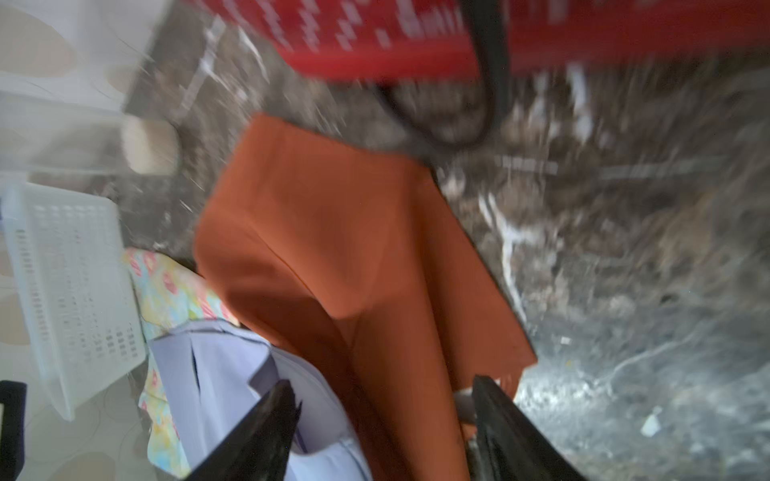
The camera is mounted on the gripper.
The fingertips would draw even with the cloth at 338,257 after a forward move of 4 in.
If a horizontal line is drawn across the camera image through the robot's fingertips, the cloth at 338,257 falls above it.
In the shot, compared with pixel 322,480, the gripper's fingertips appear higher.
